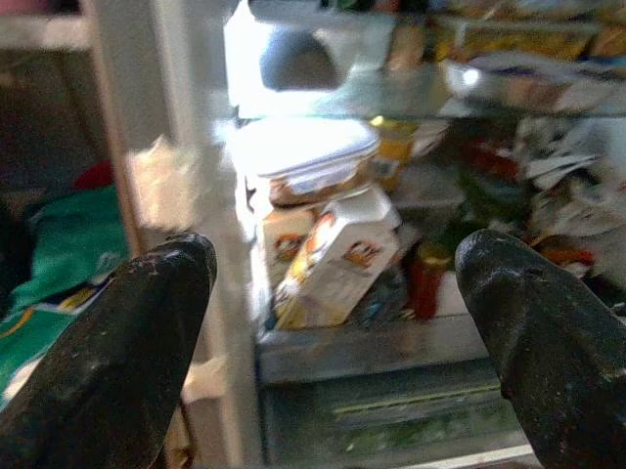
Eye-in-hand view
1. Camera distance of the spot at pixel (428, 51)? I need it in cm.
49.7
2. Camera distance of the tilted carton @ (333, 260)? I need it in cm.
42.2
3. Camera distance of the spot at pixel (520, 162)? I need it in cm.
52.0
4. Camera distance of the spot at pixel (264, 363)? I need it in cm.
48.8
5. Camera distance of the spot at pixel (359, 154)? I need it in cm.
39.8
6. Camera distance of the spot at pixel (290, 426)? I need it in cm.
49.0
7. How far is the spot at pixel (520, 162) away from the tilted carton @ (333, 260)? I need it in cm.
29.5
